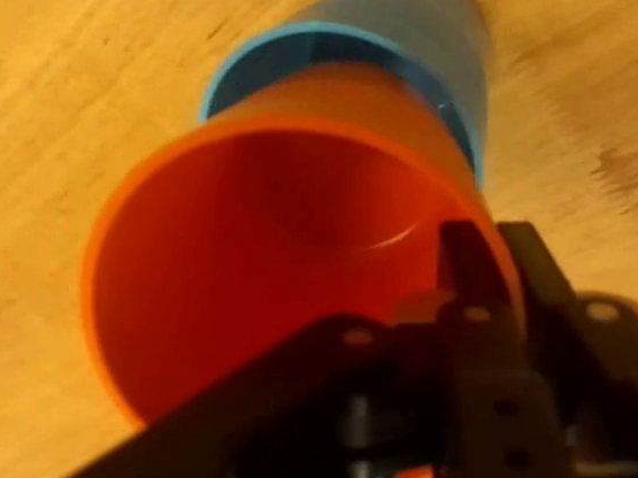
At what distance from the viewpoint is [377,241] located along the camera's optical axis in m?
0.23

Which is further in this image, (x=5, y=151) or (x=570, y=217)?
(x=5, y=151)

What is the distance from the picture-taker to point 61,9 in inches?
12.66

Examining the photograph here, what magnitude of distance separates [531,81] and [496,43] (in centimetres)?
1.8

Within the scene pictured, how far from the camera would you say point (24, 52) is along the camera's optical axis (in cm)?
33.9

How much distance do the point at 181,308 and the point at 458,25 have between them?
11.4 cm

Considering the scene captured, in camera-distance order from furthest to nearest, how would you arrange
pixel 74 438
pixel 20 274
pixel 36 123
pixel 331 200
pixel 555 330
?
pixel 74 438 → pixel 20 274 → pixel 36 123 → pixel 331 200 → pixel 555 330

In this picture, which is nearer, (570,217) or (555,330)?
(555,330)

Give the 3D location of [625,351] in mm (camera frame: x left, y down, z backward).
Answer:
(-43, 16, -119)

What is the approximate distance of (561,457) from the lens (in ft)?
0.29

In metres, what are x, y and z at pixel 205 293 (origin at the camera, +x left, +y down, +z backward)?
(0.026, 0.012, -0.194)

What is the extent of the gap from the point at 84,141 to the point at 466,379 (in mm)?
284

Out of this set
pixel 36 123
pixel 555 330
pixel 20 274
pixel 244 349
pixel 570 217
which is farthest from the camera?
pixel 20 274

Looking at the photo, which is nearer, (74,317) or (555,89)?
(555,89)

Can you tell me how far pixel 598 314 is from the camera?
0.13 m

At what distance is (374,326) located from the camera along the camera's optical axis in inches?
4.89

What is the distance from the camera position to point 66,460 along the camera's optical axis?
49.8 centimetres

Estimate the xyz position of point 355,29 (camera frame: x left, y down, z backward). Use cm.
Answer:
(-0.9, -4.9, -19.4)

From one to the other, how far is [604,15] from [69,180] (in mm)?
233

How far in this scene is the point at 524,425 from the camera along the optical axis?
0.310 feet

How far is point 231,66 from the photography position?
213 millimetres
